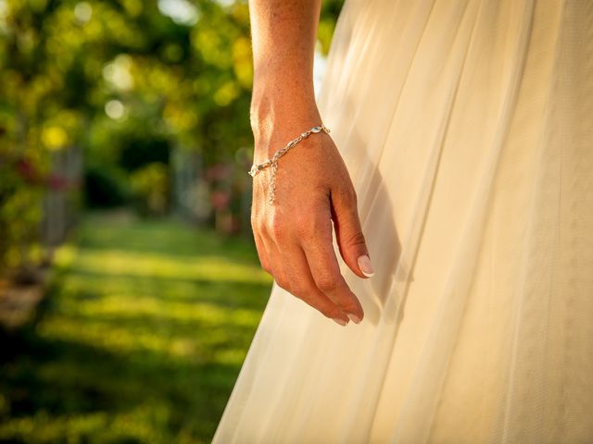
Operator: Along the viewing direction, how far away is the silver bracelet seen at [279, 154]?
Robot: Measured from the camera, the silver bracelet seen at [279, 154] is 24.6 in away.
